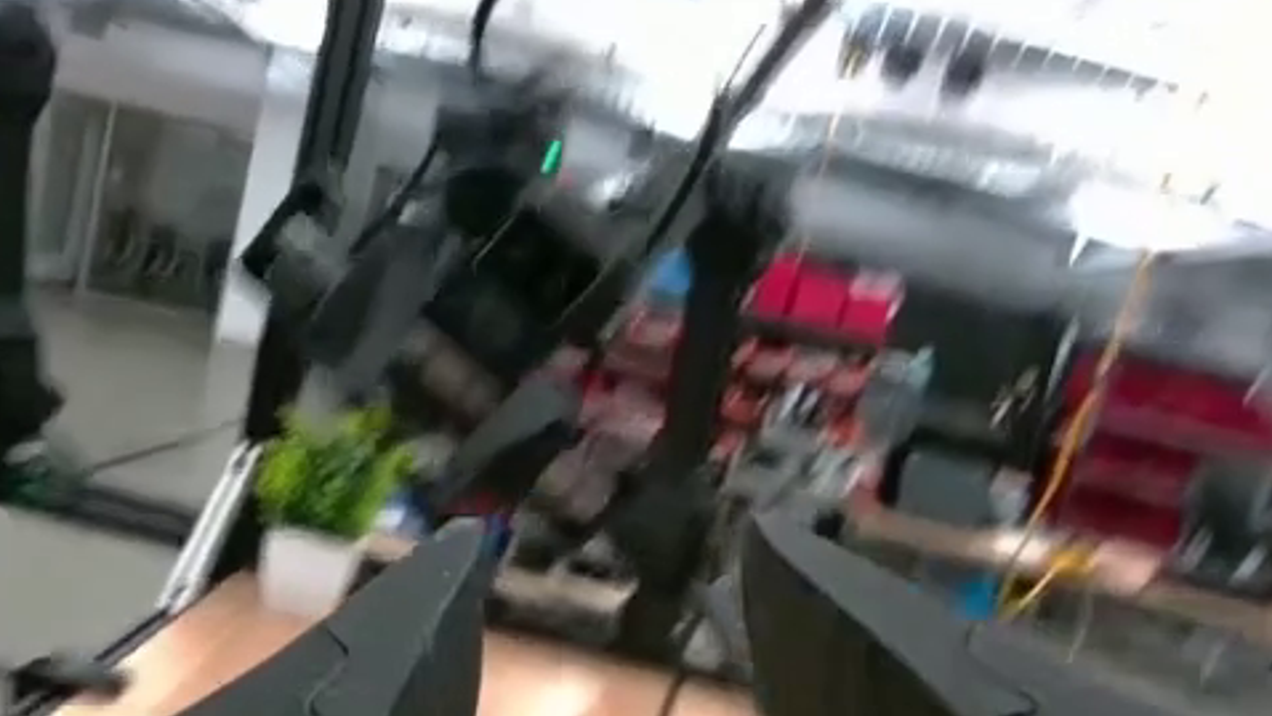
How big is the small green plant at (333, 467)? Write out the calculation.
Actual span ≈ 10.7 cm
Edge pixels: (265, 455), (401, 480)
Span in pixels = √((401 − 265)² + (480 − 455)²) = 138 px
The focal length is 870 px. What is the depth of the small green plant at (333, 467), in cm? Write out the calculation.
Depth = focal length × actual span ÷ span in pixels = 870 × 10.7 ÷ 138 = 67.5 cm
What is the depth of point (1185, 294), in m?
4.16
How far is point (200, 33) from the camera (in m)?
4.37
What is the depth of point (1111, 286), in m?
4.17
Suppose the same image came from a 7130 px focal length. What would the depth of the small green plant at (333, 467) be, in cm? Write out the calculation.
Depth = focal length × actual span ÷ span in pixels = 7130 × 10.7 ÷ 138 = 552.8 cm
